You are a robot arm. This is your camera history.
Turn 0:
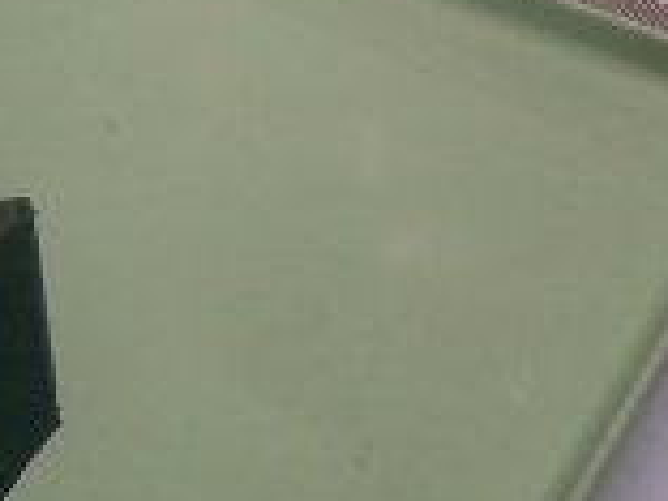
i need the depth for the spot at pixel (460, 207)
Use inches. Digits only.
9.0
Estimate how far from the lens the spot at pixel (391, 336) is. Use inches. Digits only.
8.5
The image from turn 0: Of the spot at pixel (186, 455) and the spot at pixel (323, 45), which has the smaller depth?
spot at pixel (186, 455)
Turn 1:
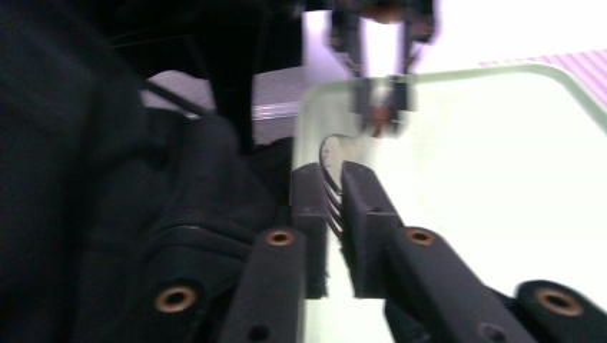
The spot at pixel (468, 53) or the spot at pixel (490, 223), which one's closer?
spot at pixel (490, 223)
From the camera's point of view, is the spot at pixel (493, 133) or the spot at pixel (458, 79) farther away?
spot at pixel (458, 79)
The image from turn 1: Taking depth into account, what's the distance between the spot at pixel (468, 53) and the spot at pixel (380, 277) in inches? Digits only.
14.9
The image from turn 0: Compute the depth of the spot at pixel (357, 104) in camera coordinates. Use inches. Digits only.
10.0
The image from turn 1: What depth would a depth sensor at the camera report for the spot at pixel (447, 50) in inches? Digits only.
14.9
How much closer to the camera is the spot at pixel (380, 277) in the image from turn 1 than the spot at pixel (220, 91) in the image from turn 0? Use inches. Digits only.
7.5
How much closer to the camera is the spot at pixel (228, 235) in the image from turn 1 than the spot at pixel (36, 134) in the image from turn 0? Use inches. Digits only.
2.2
